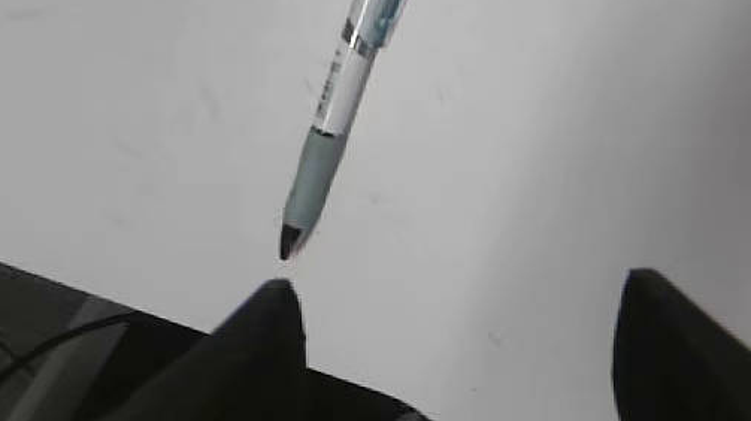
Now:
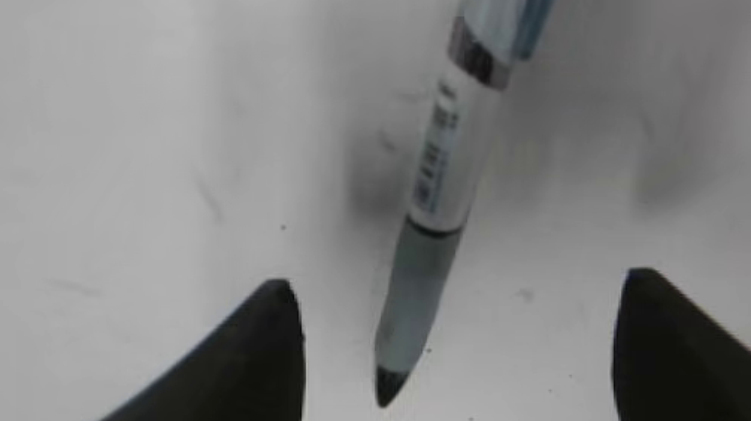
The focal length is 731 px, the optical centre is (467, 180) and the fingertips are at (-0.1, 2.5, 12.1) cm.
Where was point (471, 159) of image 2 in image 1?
[348, 93]
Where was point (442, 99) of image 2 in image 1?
[335, 57]
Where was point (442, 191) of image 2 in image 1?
[330, 106]
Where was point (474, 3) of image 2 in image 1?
[354, 13]
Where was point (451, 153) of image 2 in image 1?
[336, 84]
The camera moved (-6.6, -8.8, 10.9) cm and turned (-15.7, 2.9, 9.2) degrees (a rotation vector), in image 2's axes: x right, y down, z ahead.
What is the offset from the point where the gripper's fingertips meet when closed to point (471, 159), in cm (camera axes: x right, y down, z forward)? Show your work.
Match in image 1: (348, 93)
Lens distortion: small
Corrected for the turn = (348, 93) rotated by (15.7, -2.9, -9.2) degrees = (269, -98)
Disparity in y = -98 - 159 = -257 px
Pixels from centre = -98 - 180 = -278 px
Depth = (focal length × move down - pixels from centre × move ahead) / disparity = (731 × (-8.8) - (-278) × 10.9) / (-257) = (-6432.8 - (-3030.2)) / (-257) = -3402.6 / (-257) = 13.2 cm
Right of the camera = (x - centre x) × depth / focal length = (471 - 467) × 13.2 / 731 = 0.1 cm
Down from the camera = (y - centre y) × depth / focal length = (159 - 180) × 13.2 / 731 = -0.4 cm
Offset = (right, down, depth) - fingertips = (0.1, -0.4, 13.2) - (-0.1, 2.5, 12.1) = (0.2, -2.9, 1.1) cm
Between the fingers? no
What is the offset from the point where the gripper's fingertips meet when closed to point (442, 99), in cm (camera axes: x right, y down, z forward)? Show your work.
Match in image 1: (335, 57)
Lens distortion: small
Corrected for the turn = (335, 57) rotated by (15.7, -2.9, -9.2) degrees = (246, -137)
Disparity in y = -137 - 99 = -236 px
Pixels from centre = -137 - 180 = -317 px
Depth = (focal length × move down - pixels from centre × move ahead) / disparity = (731 × (-8.8) - (-317) × 10.9) / (-236) = (-6432.8 - (-3455.3)) / (-236) = -2977.5 / (-236) = 12.6 cm
Right of the camera = (x - centre x) × depth / focal length = (442 - 467) × 12.6 / 731 = -0.4 cm
Down from the camera = (y - centre y) × depth / focal length = (99 - 180) × 12.6 / 731 = -1.4 cm
Offset = (right, down, depth) - fingertips = (-0.4, -1.4, 12.6) - (-0.1, 2.5, 12.1) = (-0.3, -3.9, 0.5) cm
Between the fingers? no
